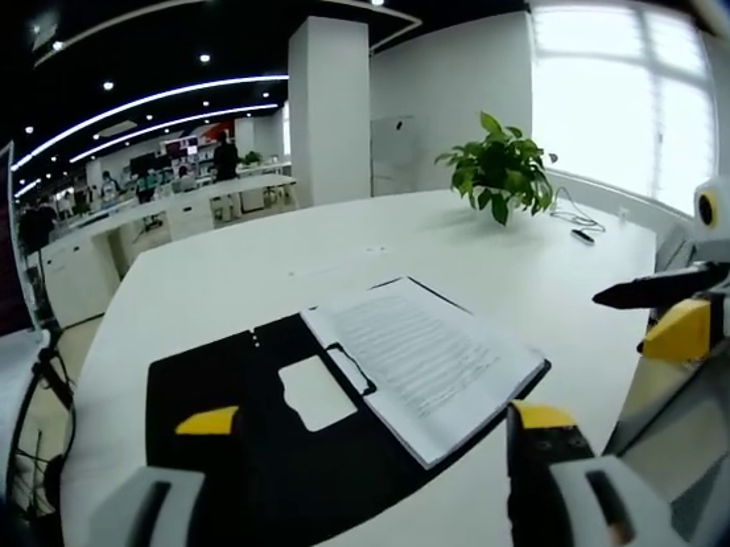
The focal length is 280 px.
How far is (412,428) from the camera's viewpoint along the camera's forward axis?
0.772 ft

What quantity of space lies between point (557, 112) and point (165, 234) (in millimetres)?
5431

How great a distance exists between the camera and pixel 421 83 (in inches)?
109.93

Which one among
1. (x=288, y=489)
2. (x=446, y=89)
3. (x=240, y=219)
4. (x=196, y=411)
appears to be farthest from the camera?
(x=240, y=219)

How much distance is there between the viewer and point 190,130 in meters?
5.418

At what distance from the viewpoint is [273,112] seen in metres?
6.237

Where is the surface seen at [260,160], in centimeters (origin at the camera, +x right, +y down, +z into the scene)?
(-212.4, -229.6, 504.8)

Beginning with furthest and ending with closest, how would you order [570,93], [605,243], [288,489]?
[570,93], [605,243], [288,489]

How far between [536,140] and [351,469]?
2708 millimetres

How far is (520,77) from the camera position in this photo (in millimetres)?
1790

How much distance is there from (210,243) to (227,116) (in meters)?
6.977

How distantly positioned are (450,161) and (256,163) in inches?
200.55

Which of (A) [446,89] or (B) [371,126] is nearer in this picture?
(A) [446,89]

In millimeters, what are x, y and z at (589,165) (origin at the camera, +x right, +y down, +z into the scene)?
(1838, -917, 1613)

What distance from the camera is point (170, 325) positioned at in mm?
414

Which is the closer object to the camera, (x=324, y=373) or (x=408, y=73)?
(x=324, y=373)

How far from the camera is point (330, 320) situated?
0.406m

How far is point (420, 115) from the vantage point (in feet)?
9.706

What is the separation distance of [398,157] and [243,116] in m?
5.172

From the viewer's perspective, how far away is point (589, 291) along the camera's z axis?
45.4cm

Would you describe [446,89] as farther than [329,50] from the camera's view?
Yes

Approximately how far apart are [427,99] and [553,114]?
1570mm

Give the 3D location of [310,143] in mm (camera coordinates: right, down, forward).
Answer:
(-556, -1321, 2575)
